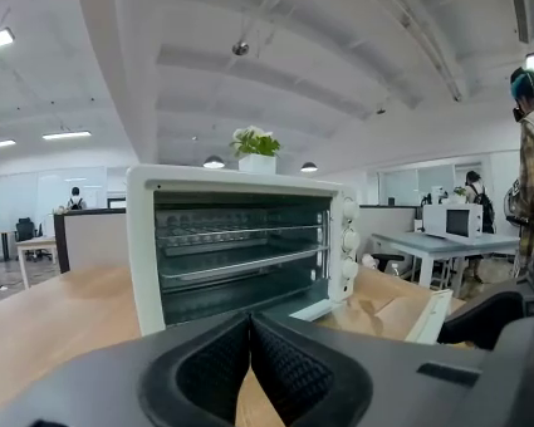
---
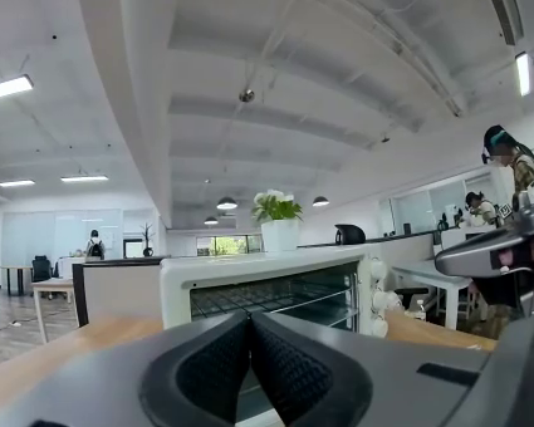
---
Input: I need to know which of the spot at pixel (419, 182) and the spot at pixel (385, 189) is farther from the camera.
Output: the spot at pixel (385, 189)
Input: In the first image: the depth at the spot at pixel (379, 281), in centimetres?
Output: around 54.7 cm
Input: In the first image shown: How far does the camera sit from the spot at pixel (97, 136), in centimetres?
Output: around 348.7 cm
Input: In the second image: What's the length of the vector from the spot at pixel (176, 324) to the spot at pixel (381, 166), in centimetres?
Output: around 600.3 cm
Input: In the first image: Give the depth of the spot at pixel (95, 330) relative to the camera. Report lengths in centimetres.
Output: around 23.7 cm
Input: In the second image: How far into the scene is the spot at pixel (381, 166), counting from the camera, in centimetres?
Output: around 494.5 cm
